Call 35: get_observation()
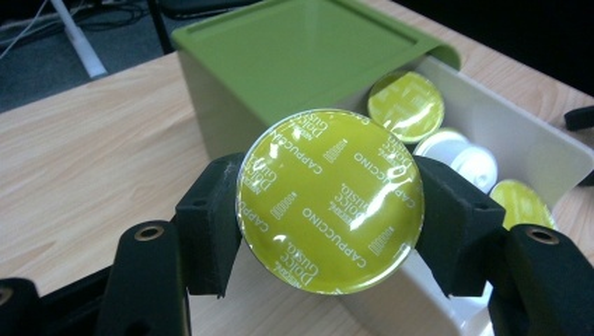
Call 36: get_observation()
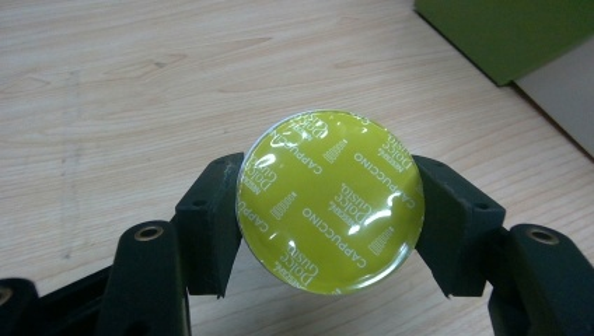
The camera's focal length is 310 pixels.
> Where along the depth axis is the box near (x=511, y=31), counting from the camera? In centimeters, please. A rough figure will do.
It's 20 cm away.
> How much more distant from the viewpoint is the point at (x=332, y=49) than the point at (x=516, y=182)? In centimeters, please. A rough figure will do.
Roughly 7 cm.
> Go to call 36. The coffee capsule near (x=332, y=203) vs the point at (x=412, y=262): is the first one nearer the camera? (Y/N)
Y
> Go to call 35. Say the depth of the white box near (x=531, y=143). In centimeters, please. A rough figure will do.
The camera is 19 cm from the white box near (x=531, y=143).
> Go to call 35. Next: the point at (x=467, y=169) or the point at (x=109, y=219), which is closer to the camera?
Looks like the point at (x=467, y=169).
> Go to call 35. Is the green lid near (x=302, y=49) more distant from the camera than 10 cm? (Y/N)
Y
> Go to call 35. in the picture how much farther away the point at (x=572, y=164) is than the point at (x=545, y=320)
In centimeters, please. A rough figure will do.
It's 12 cm farther away.
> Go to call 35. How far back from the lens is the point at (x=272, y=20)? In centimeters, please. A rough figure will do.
The depth is 23 cm.
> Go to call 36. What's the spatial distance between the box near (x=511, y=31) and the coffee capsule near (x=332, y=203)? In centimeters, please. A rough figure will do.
roughly 21 cm
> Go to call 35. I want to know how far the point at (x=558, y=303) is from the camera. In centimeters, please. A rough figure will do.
5 cm from the camera.
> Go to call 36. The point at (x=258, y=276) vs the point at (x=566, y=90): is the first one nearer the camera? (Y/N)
Y
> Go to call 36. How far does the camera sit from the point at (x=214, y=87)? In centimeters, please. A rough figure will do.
I'd estimate 22 cm.
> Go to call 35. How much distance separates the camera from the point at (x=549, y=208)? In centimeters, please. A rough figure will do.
19 cm from the camera.
